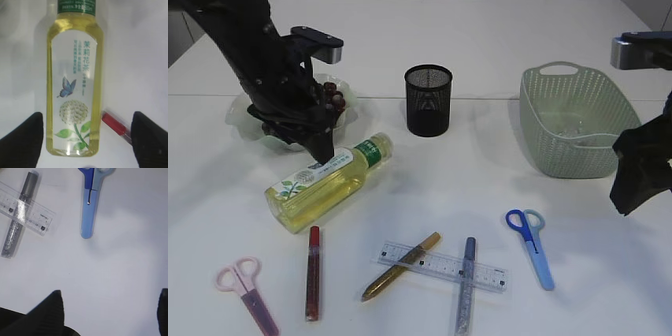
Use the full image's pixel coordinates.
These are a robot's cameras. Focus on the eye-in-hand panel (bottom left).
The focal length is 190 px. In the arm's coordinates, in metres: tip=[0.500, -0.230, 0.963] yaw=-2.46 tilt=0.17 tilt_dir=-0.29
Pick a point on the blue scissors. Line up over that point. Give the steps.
Blue scissors: at (90, 199)
Going straight down, the gripper lands at: (118, 239)
Offset right in the picture ≈ -0.039 m
Offset up in the picture ≈ 0.056 m
Picture right, in the arm's axes = (cos(yaw), sin(yaw)) = (cos(-2.46), sin(-2.46)) = (-0.777, -0.630)
Picture up, in the arm's axes = (-sin(yaw), cos(yaw)) = (0.630, -0.777)
Move = offset right × picture right + offset up × picture up = -0.039 × (-0.777, -0.630) + 0.056 × (0.630, -0.777) = (0.066, -0.019) m
Goal = tip + move = (0.500, -0.230) + (0.066, -0.019) = (0.566, -0.249) m
Distance to move = √(0.066² + (-0.019)²) = 0.069 m
Lined up before the move (within 0.02 m)? 0.069 ≥ 0.02, so no
